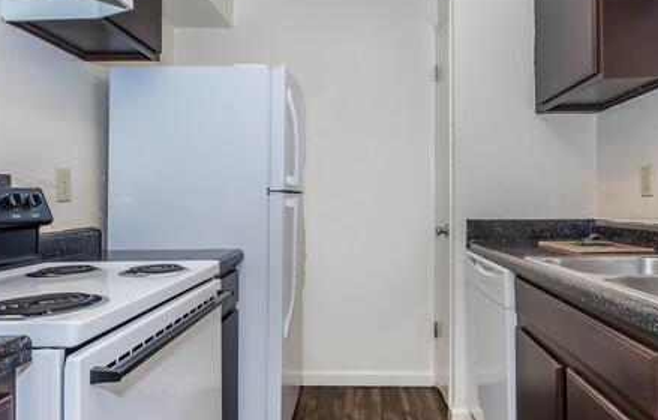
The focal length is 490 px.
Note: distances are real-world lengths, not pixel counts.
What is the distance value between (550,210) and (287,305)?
1.32 metres

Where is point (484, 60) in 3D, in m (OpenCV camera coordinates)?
(0.74, -0.71, 2.32)

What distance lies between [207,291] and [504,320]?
1.02 m

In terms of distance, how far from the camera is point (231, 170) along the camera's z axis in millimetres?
1991

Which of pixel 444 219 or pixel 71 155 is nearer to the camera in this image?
pixel 71 155

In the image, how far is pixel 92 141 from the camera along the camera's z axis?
6.83ft

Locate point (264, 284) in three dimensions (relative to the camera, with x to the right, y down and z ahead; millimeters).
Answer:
(-255, 297, 1983)

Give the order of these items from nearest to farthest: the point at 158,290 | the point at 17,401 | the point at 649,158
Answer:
the point at 17,401 → the point at 158,290 → the point at 649,158

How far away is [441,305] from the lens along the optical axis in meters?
2.65

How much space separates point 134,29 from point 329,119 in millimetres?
1318

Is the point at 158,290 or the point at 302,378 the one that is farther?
the point at 302,378

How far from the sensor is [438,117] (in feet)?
8.90

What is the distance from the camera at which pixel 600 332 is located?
3.47 feet

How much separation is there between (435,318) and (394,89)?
1338 mm

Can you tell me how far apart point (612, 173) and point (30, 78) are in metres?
2.34

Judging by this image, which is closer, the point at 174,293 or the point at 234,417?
the point at 174,293

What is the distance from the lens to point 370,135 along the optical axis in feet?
9.34

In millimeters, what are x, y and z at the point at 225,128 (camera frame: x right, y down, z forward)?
(-409, -325, 1992)

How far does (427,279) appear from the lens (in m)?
2.83

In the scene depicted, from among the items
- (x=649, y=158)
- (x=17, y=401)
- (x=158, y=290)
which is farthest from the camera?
(x=649, y=158)

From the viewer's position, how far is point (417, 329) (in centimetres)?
282

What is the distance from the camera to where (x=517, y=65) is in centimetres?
232

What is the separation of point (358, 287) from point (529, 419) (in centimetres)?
143
